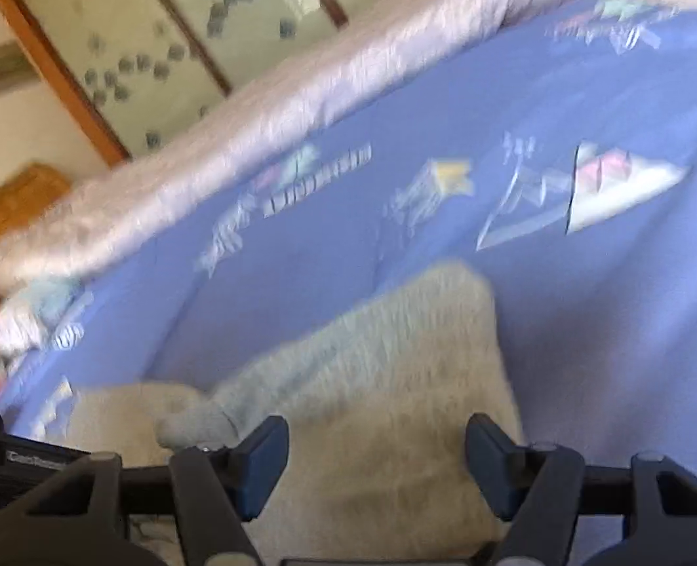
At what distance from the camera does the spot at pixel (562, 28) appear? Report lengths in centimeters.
61.9cm.
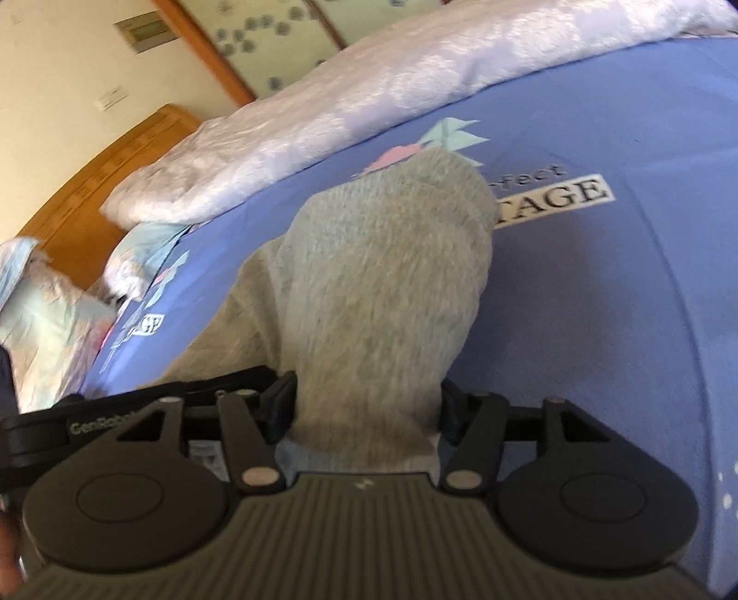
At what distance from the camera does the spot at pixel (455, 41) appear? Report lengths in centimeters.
41.7cm.
